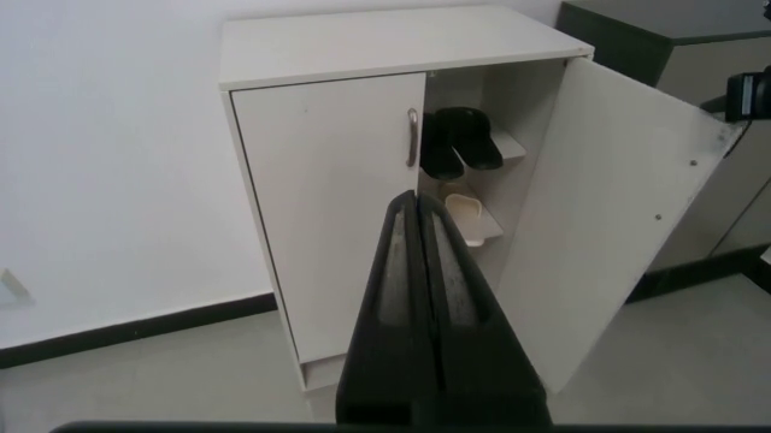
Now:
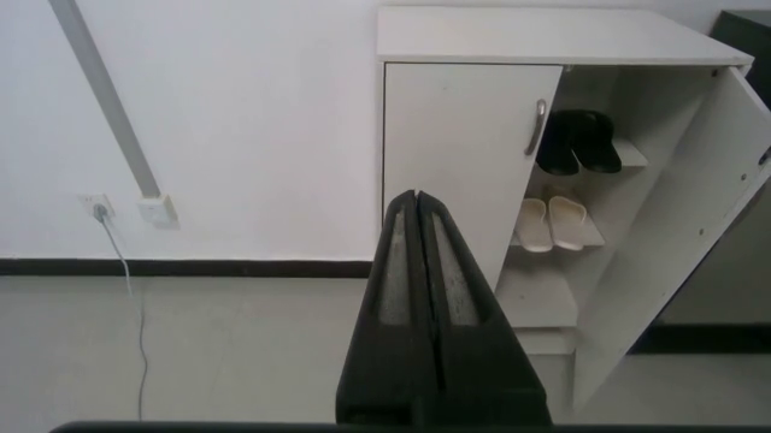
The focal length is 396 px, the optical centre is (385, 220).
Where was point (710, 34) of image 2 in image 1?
[555, 26]
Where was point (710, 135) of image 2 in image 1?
[572, 121]
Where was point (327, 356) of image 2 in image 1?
[247, 408]
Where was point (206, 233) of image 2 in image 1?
[74, 302]
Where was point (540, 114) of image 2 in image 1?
[413, 123]
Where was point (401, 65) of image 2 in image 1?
[249, 92]
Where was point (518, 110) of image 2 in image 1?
[389, 122]
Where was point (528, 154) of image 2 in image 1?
[410, 165]
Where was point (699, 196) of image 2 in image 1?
[573, 179]
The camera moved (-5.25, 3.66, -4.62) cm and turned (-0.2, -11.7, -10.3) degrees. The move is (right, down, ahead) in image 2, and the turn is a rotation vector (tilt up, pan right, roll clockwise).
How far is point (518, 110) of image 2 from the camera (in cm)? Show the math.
In image 1: (389, 122)
Lens distortion: small
Corrected for the turn = (389, 122) rotated by (0.2, 11.7, 10.3) degrees = (489, 128)
Shift in x = 489 - 518 = -29 px
Pixels from centre = 489 - 385 = 104 px
Depth = (focal length × move right - pixels from centre × move ahead) / shift = (396 × (-5.25) - 104 × (-4.62)) / (-29) = (-2079 - (-480.48)) / (-29) = -1598.52 / (-29) = 55.1 cm
